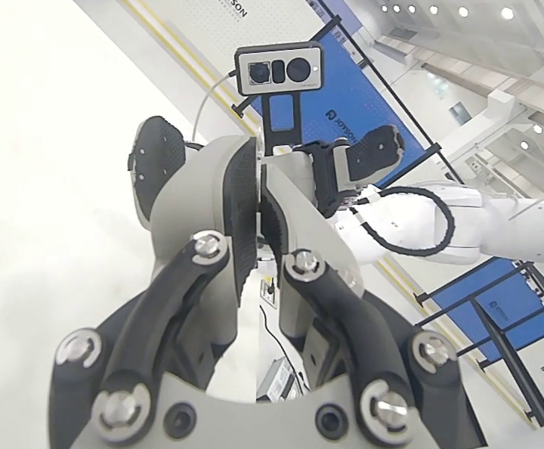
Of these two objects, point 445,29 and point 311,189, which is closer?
point 311,189

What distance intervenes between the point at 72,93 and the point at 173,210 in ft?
1.448

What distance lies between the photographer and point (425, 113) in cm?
566.7

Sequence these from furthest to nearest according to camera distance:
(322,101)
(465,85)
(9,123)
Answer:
(465,85) → (322,101) → (9,123)

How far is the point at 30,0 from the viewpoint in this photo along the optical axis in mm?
456

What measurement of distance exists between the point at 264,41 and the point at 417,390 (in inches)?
115.18

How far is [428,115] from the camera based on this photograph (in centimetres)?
568.0

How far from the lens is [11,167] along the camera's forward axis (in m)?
0.314

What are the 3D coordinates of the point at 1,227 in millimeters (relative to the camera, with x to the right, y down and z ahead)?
(-217, 4, 281)

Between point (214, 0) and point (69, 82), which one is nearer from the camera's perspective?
point (69, 82)

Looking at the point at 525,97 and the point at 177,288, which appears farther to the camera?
the point at 525,97

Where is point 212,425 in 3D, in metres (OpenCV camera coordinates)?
(-0.010, 0.033, 0.063)

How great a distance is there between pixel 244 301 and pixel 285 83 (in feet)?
1.084

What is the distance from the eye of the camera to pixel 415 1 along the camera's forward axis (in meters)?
5.932

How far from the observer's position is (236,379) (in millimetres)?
422

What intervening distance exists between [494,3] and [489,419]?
5.186m

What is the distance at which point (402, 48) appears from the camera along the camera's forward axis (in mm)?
5890

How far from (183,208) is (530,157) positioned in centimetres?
643.5

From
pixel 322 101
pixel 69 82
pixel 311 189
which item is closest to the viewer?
pixel 311 189

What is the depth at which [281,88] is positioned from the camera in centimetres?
26.3

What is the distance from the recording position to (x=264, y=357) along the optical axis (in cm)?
158.3

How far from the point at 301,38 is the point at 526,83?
4250 mm

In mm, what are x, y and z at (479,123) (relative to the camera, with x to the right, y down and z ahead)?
(2993, -1437, 5070)
